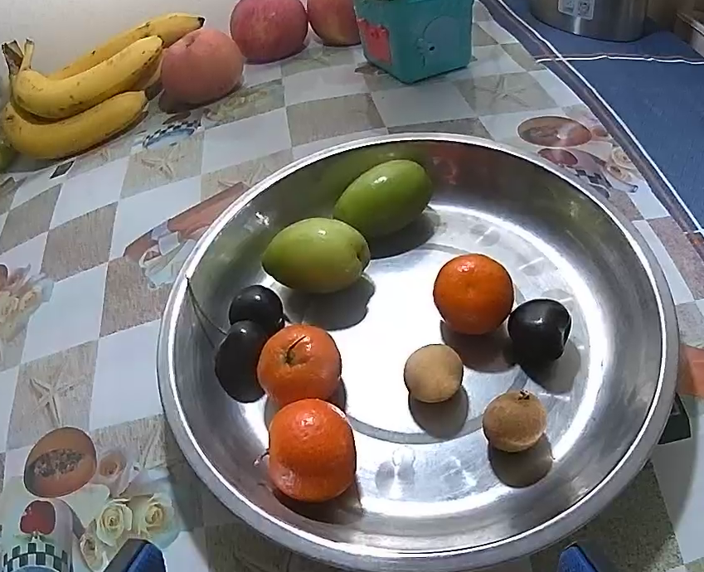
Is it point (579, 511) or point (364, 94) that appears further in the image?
point (364, 94)

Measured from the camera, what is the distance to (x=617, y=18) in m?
0.419

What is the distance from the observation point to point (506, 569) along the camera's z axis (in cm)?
16.9

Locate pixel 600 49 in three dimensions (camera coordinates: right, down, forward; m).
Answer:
(0.236, -0.247, 0.421)

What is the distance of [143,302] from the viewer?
0.949 feet

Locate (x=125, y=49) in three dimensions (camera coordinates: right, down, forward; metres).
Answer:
(-0.204, -0.231, 0.405)

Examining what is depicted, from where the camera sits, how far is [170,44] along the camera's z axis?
43.5cm

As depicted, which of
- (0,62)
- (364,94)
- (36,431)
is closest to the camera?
(36,431)

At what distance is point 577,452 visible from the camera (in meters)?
0.190

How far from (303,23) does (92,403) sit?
385 millimetres

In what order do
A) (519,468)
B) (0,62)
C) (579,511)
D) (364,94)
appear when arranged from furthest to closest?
(0,62), (364,94), (519,468), (579,511)

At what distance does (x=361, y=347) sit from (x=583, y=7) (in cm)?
43.0

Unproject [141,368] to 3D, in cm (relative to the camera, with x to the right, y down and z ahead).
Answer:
(-11.5, 4.1, 25.9)

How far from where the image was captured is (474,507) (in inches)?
7.30

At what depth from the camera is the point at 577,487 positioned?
6.56 inches

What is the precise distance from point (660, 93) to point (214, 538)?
0.468 metres

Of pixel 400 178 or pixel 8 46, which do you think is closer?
pixel 400 178

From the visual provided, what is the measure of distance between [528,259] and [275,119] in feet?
0.742

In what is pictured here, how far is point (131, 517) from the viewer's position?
0.206 meters

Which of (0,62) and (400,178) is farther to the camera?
(0,62)

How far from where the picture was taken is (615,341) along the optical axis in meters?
0.215

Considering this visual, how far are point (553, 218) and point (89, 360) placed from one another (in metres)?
0.275

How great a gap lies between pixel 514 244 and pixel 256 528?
0.644 ft
